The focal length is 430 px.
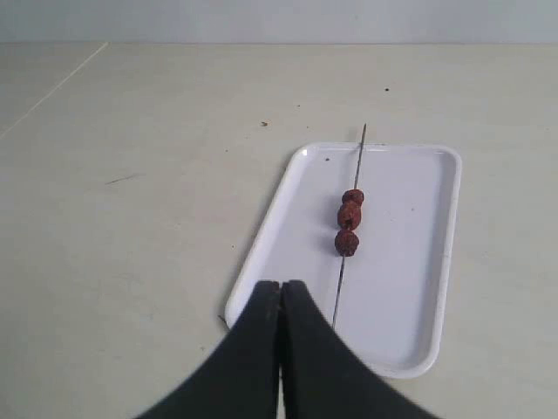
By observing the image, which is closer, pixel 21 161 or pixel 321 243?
pixel 321 243

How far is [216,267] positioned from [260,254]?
51 millimetres

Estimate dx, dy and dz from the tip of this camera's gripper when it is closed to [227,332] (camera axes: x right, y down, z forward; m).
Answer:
(-0.049, 0.099, 0.289)

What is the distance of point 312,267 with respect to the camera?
426 millimetres

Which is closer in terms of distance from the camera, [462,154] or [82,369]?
[82,369]

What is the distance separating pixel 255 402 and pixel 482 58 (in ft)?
2.003

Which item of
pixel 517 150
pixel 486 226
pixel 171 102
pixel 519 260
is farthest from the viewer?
pixel 171 102

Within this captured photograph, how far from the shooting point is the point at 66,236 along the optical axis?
56.2 centimetres

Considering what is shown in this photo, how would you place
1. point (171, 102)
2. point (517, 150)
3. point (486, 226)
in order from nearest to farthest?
1. point (486, 226)
2. point (517, 150)
3. point (171, 102)

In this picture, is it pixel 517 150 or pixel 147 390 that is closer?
pixel 147 390

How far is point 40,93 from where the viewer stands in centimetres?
86.9

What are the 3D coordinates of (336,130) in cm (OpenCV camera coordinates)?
(7.6, -8.0, 55.9)

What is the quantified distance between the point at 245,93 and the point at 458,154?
0.336m

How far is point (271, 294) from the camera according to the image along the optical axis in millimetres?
105

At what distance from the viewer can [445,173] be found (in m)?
0.462

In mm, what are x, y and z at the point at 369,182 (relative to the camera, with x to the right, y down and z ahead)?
(102, -10, 479)

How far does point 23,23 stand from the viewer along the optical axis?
3.425ft

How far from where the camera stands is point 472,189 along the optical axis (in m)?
0.437

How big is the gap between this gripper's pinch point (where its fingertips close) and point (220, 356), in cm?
4.3

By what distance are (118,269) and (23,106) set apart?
1.772 feet

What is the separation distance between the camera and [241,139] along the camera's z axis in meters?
0.597

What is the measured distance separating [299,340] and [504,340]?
1.044 feet

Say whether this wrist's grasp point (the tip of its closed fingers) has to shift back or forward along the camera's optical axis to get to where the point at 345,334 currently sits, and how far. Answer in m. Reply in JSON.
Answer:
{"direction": "forward", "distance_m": 0.253}

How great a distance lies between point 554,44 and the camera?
1.812ft

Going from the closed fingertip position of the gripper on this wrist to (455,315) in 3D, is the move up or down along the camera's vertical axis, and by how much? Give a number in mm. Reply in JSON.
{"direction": "down", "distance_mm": 69}

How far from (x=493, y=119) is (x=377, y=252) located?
0.724 ft

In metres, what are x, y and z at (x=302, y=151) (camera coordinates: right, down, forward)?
(0.031, -0.051, 0.542)
